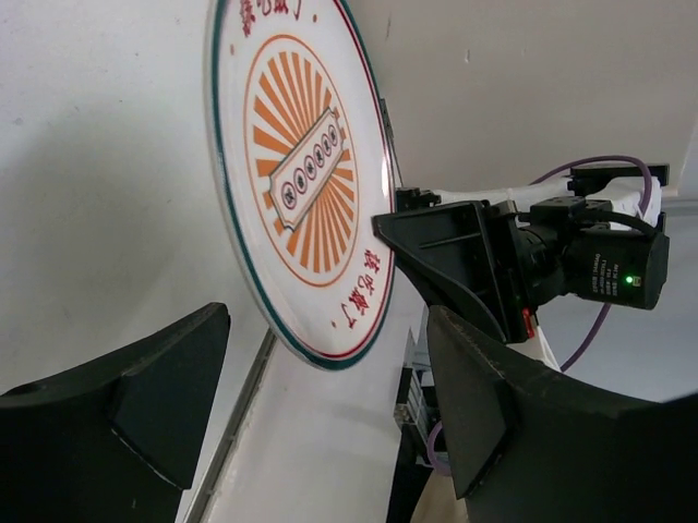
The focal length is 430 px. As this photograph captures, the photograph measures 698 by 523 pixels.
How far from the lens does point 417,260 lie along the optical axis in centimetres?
27.0

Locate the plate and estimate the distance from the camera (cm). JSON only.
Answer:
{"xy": [300, 163], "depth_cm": 18.4}

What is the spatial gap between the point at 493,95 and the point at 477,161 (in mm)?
148

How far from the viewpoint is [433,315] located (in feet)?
0.451

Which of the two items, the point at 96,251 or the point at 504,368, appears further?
the point at 96,251

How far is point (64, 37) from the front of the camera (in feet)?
0.914

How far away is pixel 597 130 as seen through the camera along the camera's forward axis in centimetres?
77.3

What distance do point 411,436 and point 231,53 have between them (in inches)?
41.66

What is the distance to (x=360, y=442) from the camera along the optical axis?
75.5cm

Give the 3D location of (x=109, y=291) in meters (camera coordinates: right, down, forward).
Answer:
(-0.166, 0.019, 0.306)

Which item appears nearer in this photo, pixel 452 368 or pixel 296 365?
pixel 452 368

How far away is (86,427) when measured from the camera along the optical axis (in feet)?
0.232

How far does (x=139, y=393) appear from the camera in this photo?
0.088 metres

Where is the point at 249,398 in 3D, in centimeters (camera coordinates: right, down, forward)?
(-9.9, 14.3, 46.1)

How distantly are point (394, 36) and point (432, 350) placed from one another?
771mm

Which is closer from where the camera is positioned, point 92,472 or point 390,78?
point 92,472

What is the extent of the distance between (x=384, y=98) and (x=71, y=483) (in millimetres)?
891

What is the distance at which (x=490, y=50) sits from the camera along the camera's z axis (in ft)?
2.424
